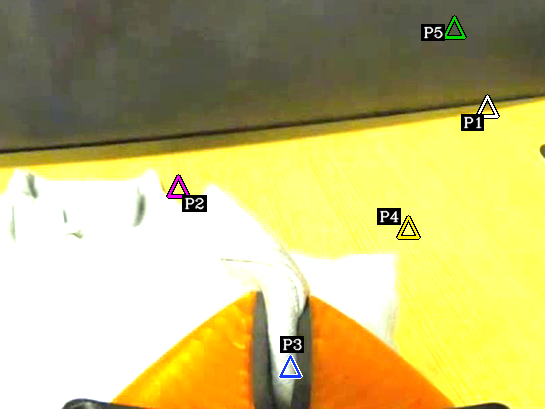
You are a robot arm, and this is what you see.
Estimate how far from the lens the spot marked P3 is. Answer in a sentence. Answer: The spot marked P3 has a depth from the camera of 10.9 centimetres.
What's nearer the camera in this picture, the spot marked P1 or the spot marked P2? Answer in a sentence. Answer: Between the spot marked P1 and the spot marked P2, the one more in the foreground is the spot marked P2.
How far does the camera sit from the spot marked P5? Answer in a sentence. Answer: From the lens, the spot marked P5 is about 40.5 centimetres away.
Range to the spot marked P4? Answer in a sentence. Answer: In camera coordinates, the spot marked P4 has a depth of 37.2 centimetres.
